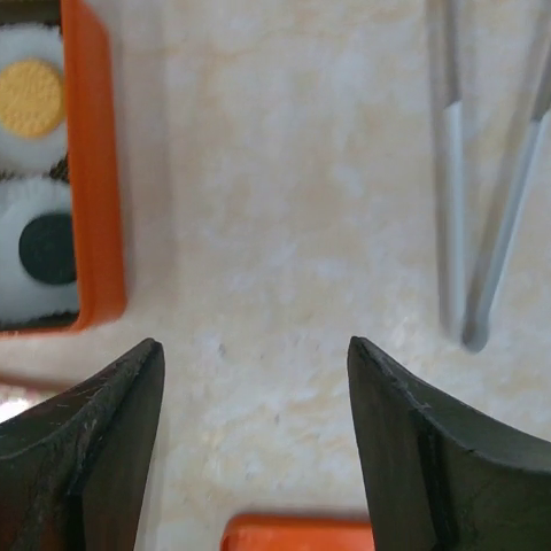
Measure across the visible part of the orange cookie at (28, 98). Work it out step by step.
True size ≈ 4.9 cm
Edge pixels: (28, 60), (28, 138)
Size in the image = 138 − 60 = 78 px
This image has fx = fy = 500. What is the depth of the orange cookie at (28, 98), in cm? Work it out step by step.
Distance from the camera = focal length × true size ÷ size in the image = 500 × 4.9 ÷ 78 = 31.4 cm
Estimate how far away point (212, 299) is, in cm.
31.8
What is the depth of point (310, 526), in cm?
31.3
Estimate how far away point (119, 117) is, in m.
0.32
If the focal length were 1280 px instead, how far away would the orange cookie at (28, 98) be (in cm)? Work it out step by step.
Distance from the camera = focal length × true size ÷ size in the image = 1280 × 4.9 ÷ 78 = 80.4 cm
